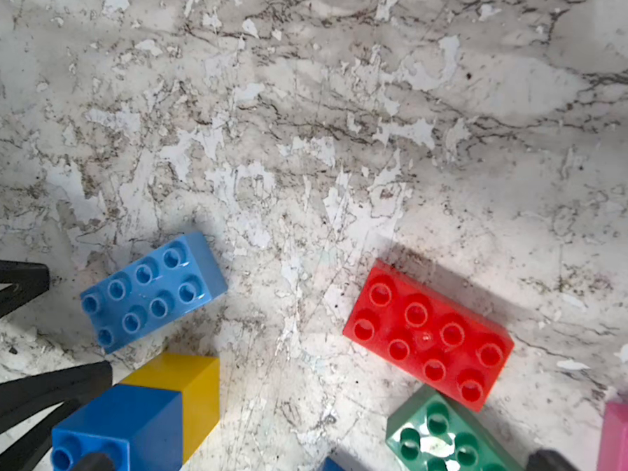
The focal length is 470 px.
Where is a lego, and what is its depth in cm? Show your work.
Position in the image: (409, 324)
Edges: (359, 298), (498, 374)
Size in the image = √((498 - 359)² + (374 - 298)²) = 158 px
Physical size ≈ 6.3 cm
Distance from the camera = focal length × physical size / size in the image = 470 × 6.3 / 158 = 18.7 cm
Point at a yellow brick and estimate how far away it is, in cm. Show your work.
Position in the image: (185, 373)
Edges: (158, 357), (213, 426)
Size in the image = √((213 - 158)² + (426 - 357)²) = 88 px
Physical size ≈ 4.1 cm
Distance from the camera = focal length × physical size / size in the image = 470 × 4.1 / 88 = 21.9 cm
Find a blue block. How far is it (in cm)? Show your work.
Position in the image: (171, 283)
Edges: (92, 323), (214, 259)
Size in the image = √((214 - 92)² + (323 - 259)²) = 138 px
Physical size ≈ 6.7 cm
Distance from the camera = focal length × physical size / size in the image = 470 × 6.7 / 138 = 22.8 cm
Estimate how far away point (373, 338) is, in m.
0.201
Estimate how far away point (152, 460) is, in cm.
17.8
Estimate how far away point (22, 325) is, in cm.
26.2
